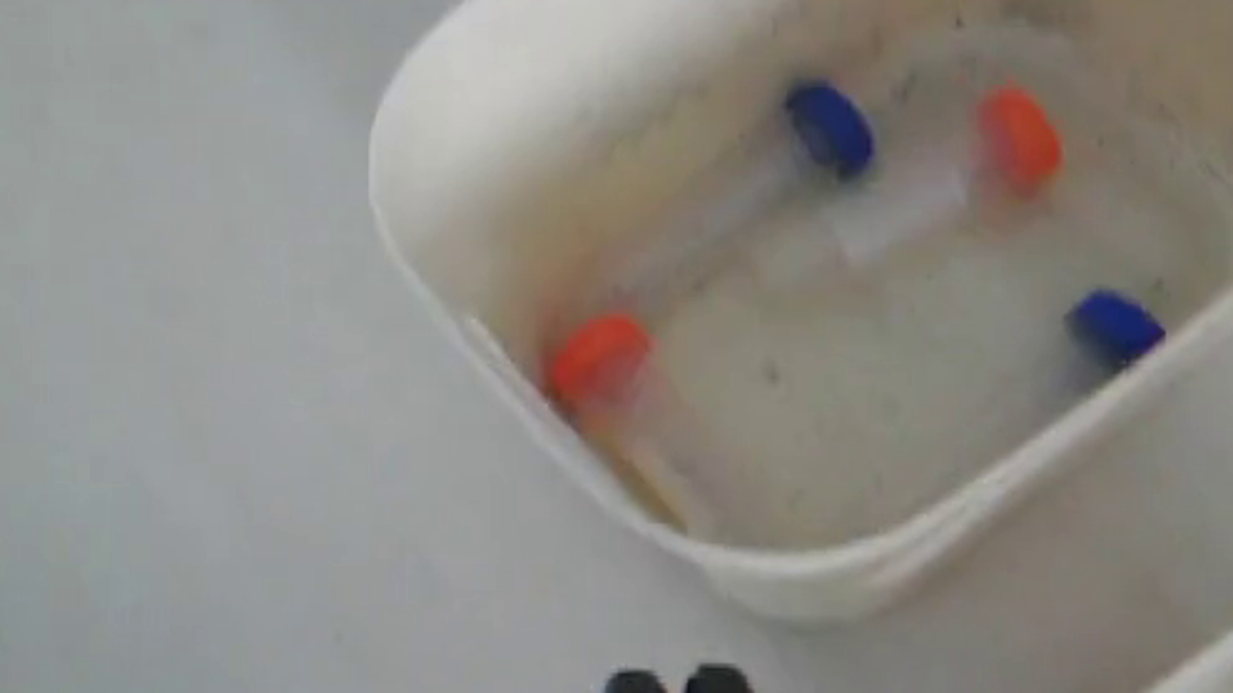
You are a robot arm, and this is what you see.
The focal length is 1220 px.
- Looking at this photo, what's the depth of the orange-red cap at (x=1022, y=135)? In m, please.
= 0.430
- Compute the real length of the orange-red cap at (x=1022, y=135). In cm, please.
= 3.8
